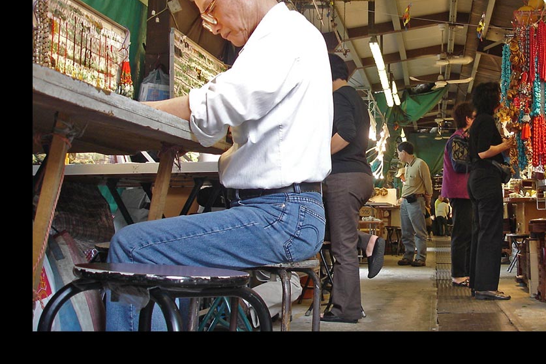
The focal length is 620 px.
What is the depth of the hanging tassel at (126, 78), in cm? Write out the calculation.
Edges: (128, 59), (125, 96)
Actual size ≈ 16.2 cm
Size in pixels = sqrt((128 - 125)^2 + (96 - 59)^2) = 37 px
Depth = focal length * actual size / size in pixels = 620 * 16.2 / 37 = 271.5 cm
